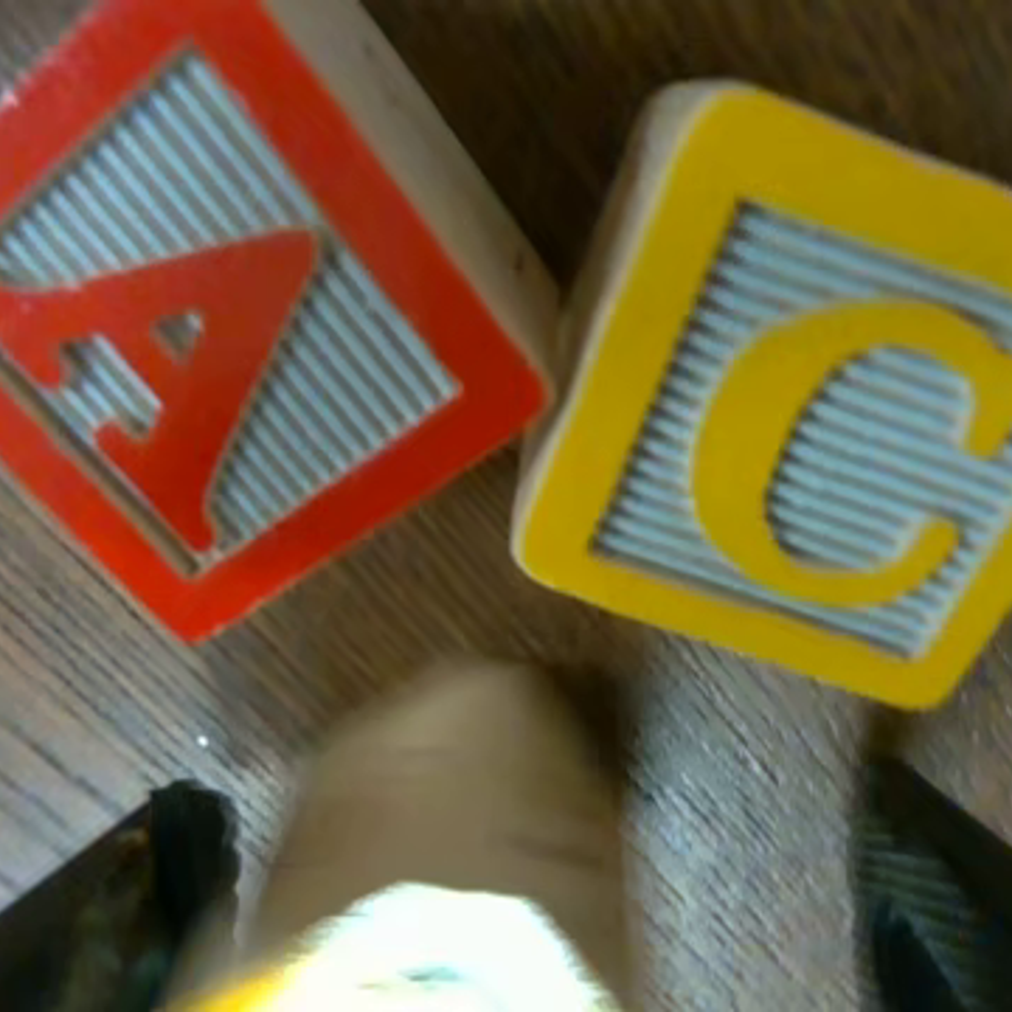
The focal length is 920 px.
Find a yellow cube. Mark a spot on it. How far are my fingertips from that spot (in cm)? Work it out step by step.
Where the fingertips would meet: at (501, 830), depth ≈ 9.5 cm
Yellow cube: at (881, 347), depth ≈ 5.0 cm
Ahead = object depth − fingertip depth = 5.0 − 9.5 = -4.5 cm
Right of the fingertips ≈ 2.1 cm
Down from the fingertips ≈ -4.2 cm
Total distance = √(ahead² + right² + down²) = √((-4.5)² + 2.1² + (-4.2)²) = 6.5 cm
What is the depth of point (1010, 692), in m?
0.094
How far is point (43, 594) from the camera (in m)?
0.096
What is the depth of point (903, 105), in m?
0.071
